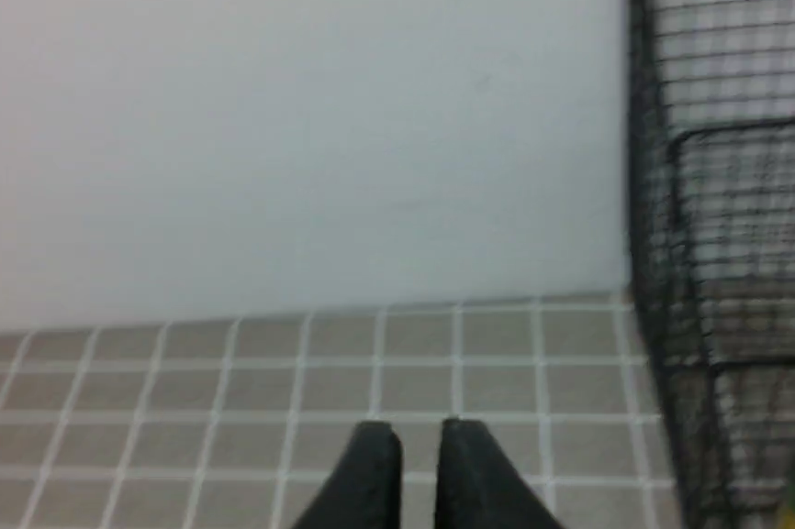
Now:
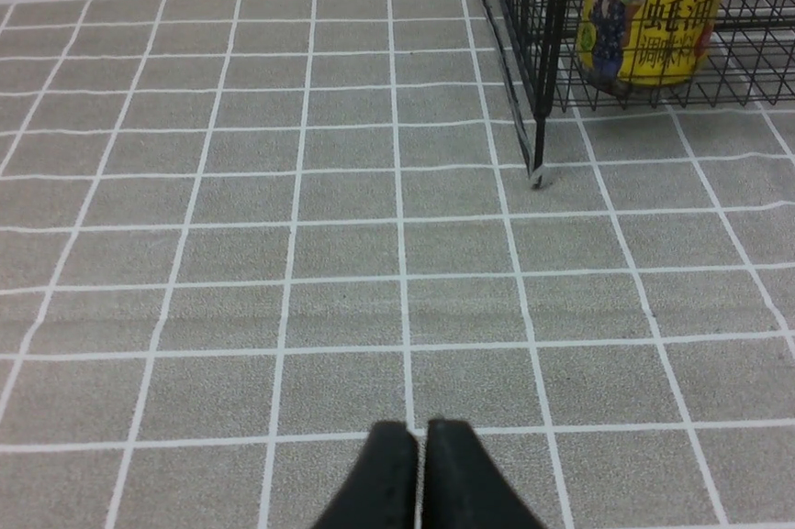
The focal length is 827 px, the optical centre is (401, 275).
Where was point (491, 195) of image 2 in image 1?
out of view
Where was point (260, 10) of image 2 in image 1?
[403, 338]
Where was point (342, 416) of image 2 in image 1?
out of view
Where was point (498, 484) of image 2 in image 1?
on the gripper
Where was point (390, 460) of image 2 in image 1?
on the gripper
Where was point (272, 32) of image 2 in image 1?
[415, 378]
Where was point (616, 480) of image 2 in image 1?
out of view
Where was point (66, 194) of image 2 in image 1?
out of view
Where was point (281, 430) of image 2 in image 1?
out of view
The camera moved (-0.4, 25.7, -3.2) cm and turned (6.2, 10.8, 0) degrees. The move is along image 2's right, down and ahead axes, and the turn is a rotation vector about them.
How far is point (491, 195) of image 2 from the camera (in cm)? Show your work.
Match in image 1: out of view, so can't triangulate
Depth ≈ 37.7 cm
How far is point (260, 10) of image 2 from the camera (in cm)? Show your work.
Match in image 1: (403, 338)
Lens distortion: small
Without the rotation = (403, 338) rotated by (-6.2, -10.8, 0) degrees = (244, 431)
Parallax in y = 431 - 10 = 421 px
Pixels from centre = 431 - 275 = 156 px
Depth = (focal length · move down - pixels from centre · move ahead) / parallax = (827 · 25.7 - 156 · (-3.2)) / 421 = (21253.9 - (-499.2)) / 421 = 21753.1 / 421 = 51.7 cm
